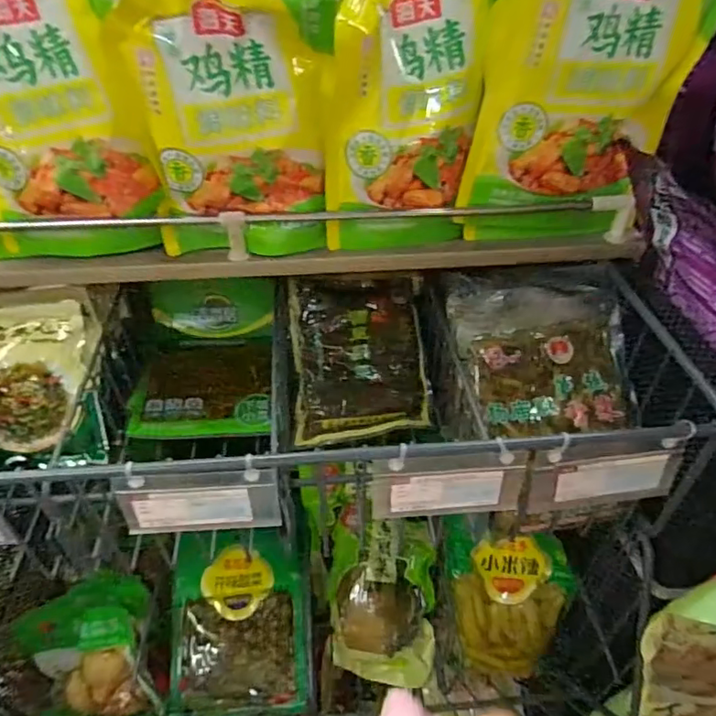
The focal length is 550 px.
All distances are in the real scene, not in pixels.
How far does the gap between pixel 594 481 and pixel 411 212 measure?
254mm

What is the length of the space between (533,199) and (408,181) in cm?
10.7

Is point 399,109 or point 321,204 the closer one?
point 399,109

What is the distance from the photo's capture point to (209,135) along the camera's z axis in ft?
1.257

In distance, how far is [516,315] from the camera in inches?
18.80

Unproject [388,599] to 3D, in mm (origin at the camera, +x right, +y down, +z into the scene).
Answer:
(38, 296, 669)

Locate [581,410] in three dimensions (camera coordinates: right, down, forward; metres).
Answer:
(0.182, 0.043, 0.445)

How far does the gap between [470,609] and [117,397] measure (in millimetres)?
449

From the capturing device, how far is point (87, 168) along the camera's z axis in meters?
0.404

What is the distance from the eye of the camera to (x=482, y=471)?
357mm

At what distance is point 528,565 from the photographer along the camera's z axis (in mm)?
630

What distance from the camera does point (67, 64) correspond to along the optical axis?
36.9 cm

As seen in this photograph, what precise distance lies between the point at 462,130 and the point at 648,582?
0.407 m

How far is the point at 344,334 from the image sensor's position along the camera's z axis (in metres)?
0.540

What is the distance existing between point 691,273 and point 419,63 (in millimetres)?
257

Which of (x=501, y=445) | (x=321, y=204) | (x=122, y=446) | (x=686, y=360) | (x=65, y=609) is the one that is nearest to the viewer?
(x=501, y=445)

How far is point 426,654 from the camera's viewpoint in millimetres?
654

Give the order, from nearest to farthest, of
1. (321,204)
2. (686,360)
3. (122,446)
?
(686,360) < (321,204) < (122,446)

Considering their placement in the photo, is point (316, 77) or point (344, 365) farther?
point (344, 365)

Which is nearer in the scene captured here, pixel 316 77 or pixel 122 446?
pixel 316 77

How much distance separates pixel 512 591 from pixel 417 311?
34.6cm

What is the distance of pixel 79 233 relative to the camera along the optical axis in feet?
1.496

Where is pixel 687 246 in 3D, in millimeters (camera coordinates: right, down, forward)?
(251, -85, 417)
